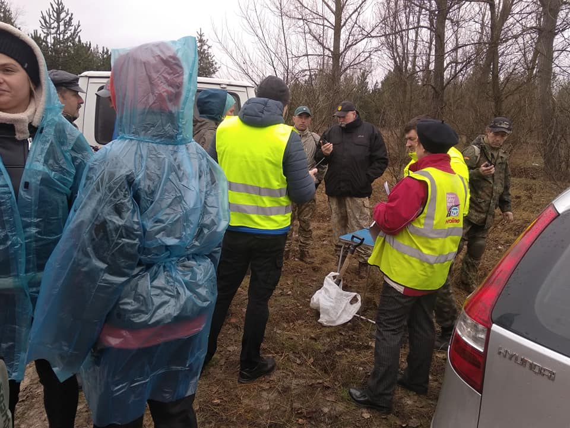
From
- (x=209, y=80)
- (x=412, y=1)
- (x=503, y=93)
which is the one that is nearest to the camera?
(x=209, y=80)

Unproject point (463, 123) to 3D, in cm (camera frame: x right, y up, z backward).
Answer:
(392, 198, -911)

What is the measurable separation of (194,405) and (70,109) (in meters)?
2.99

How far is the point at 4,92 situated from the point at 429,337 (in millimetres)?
2827

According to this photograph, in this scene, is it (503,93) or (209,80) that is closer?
(209,80)

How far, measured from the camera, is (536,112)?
8594mm

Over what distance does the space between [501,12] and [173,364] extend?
916cm

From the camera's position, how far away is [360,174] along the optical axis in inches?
197

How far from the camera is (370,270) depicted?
4.22m

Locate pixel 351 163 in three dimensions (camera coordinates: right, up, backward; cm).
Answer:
(80, 60, -498)

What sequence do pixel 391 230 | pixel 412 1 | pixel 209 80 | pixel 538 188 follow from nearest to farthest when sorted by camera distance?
1. pixel 391 230
2. pixel 209 80
3. pixel 412 1
4. pixel 538 188

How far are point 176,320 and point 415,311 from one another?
1.87m

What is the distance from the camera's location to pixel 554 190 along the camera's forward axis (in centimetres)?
815

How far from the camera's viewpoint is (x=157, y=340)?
1583 mm

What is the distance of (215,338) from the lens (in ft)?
9.84

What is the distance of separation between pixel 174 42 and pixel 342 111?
3.54 metres

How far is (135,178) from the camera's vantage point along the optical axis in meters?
1.52

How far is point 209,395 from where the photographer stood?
9.59ft

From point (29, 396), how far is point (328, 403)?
2105 millimetres

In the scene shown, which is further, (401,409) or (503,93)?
(503,93)

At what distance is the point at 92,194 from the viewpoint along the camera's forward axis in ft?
4.82

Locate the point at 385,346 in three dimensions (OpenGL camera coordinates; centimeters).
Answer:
(66, -87, -272)

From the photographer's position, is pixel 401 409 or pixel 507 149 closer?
pixel 401 409
